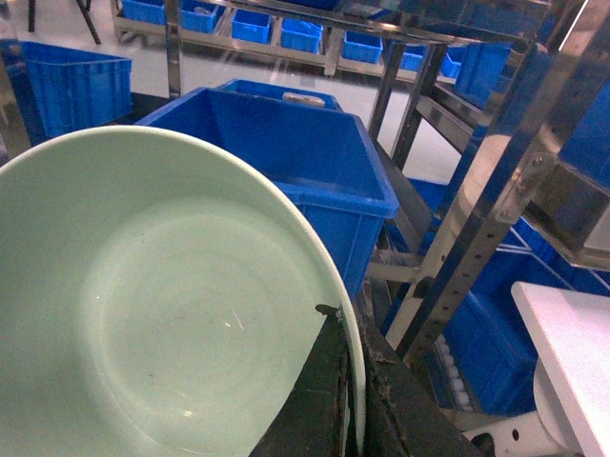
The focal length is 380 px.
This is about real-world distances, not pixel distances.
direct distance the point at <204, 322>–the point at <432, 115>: 1.055m
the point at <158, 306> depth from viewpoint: 0.129m
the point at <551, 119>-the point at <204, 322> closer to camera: The point at <204, 322>
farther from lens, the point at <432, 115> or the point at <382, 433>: The point at <432, 115>
